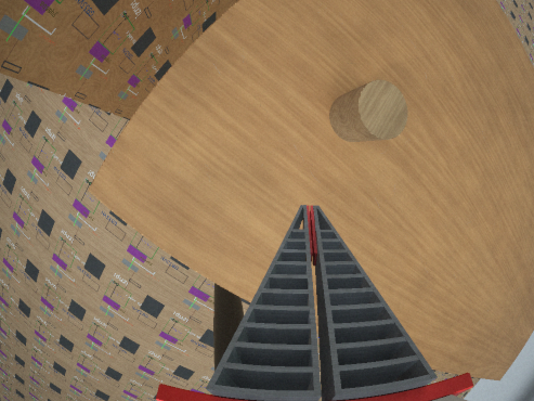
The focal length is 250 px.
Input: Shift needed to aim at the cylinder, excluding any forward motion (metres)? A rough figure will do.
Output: The move is 0.06 metres right and 0.03 metres up.
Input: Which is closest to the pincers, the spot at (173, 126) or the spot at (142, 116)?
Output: The spot at (173, 126) is nearest.
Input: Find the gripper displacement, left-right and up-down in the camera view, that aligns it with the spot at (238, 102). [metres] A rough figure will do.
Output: Jog 0.06 metres left and 0.03 metres up.
